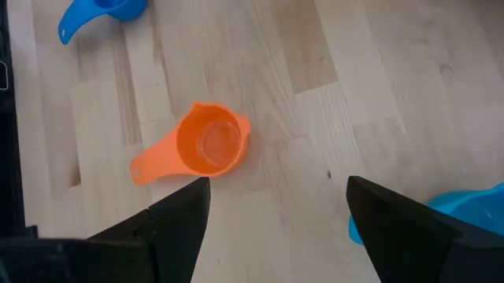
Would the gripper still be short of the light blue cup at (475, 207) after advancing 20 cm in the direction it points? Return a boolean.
false
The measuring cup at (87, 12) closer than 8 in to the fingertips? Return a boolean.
false
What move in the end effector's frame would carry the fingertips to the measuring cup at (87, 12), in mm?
Shift 212 mm to the left, 96 mm up and 243 mm forward.
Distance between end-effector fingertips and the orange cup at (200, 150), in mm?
roughly 186 mm
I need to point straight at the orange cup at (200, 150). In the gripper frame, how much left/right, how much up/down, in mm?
To center the orange cup at (200, 150) on the tool axis, the gripper moves 70 mm to the left and 51 mm down.
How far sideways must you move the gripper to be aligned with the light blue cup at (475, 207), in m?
0.181 m to the right, approximately.
